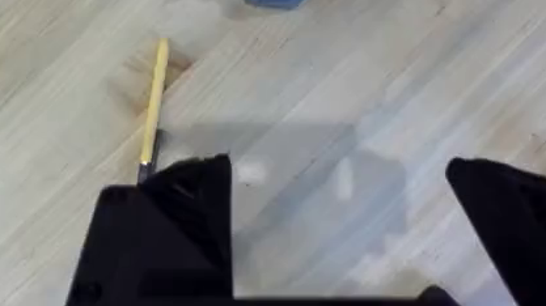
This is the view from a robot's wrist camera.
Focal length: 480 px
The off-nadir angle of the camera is 4°.
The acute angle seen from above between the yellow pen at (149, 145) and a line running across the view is 82°.
